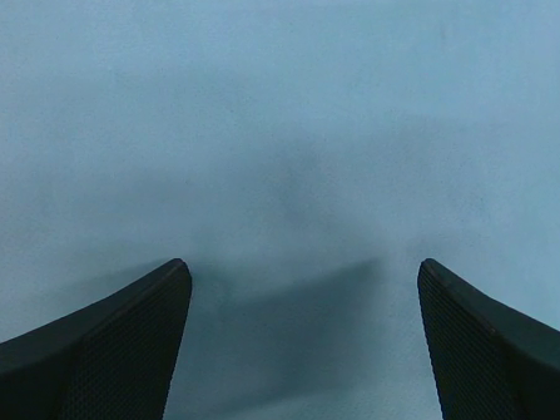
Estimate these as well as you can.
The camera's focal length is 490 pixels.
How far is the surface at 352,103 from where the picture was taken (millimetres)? Its depth is about 163 mm.
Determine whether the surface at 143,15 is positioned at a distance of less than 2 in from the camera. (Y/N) N
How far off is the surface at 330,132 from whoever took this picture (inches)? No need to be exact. The camera is 6 in from the surface at 330,132.
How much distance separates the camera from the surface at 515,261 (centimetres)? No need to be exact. 17 cm, roughly.
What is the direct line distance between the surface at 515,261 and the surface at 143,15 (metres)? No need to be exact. Close to 0.15 m.
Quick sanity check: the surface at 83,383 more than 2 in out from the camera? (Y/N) Y
